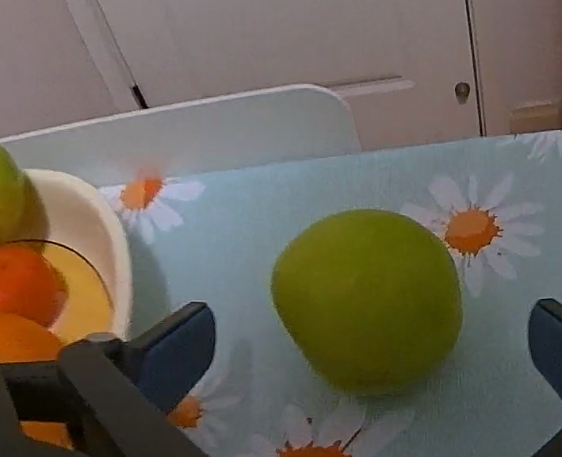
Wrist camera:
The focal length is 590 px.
The camera depth at pixel (160, 196) is 26.3 cm.
The straight-line distance between pixel (514, 451) and pixel (491, 164) is 11.4 cm.
Between pixel (123, 442) and pixel (389, 70), the nearer to the camera turns out to be pixel (123, 442).
